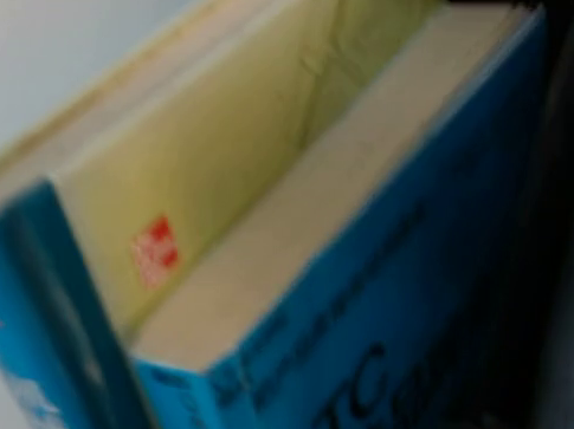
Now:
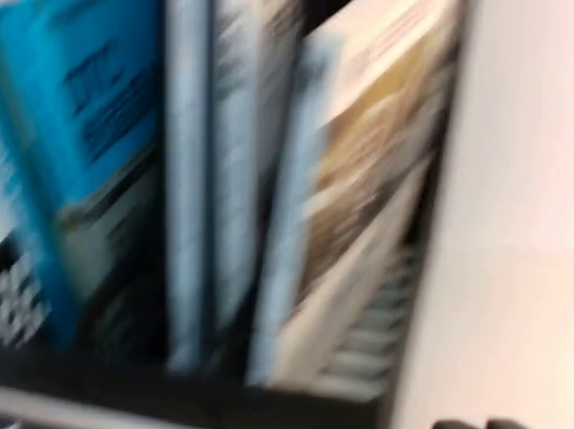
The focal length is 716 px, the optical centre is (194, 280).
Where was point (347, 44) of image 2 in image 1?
out of view
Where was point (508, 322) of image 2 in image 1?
out of view
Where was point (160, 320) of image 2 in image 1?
out of view
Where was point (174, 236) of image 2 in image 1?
out of view
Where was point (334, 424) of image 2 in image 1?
out of view
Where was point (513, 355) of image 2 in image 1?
out of view
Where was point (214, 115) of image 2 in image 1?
out of view
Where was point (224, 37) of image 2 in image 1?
out of view
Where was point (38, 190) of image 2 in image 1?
out of view
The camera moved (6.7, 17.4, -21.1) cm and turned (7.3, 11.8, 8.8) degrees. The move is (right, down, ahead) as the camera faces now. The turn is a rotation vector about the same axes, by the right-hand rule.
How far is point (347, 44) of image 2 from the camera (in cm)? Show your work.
Same point in image 1: out of view, so can't triangulate
Depth by eye ≈ 26.5 cm
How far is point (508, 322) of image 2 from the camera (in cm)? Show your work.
Same point in image 1: out of view, so can't triangulate
Depth by eye ≈ 51.1 cm
